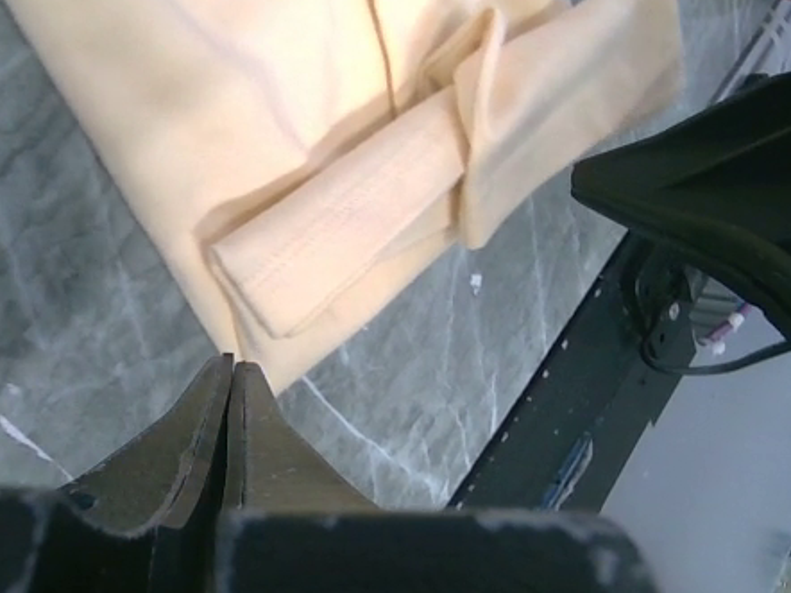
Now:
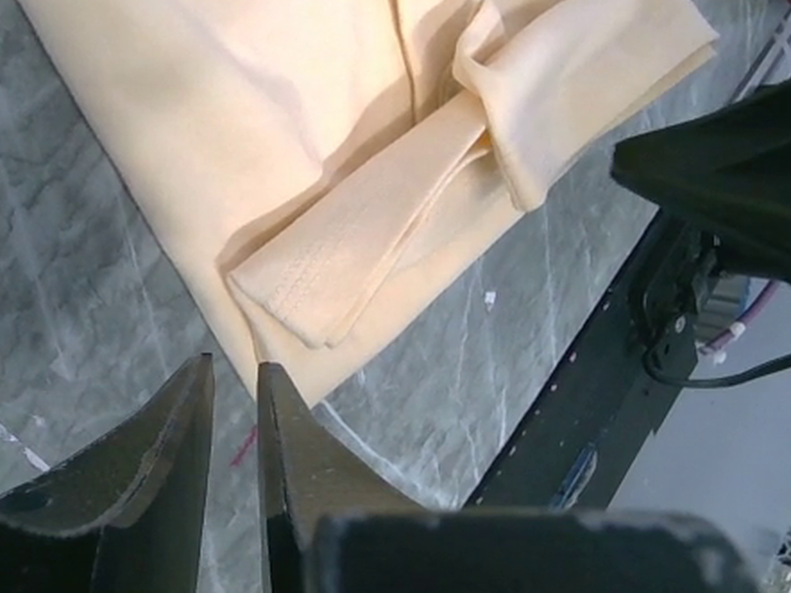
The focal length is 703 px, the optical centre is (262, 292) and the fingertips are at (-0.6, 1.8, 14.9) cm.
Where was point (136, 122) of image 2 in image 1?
[111, 97]
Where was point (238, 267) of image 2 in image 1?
[220, 242]
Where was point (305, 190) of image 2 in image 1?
[287, 173]
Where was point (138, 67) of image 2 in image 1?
[112, 42]
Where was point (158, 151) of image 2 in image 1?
[133, 126]
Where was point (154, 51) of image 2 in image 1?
[125, 24]
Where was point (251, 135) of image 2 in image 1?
[230, 114]
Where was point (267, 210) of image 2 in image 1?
[248, 189]
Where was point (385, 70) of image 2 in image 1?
[360, 51]
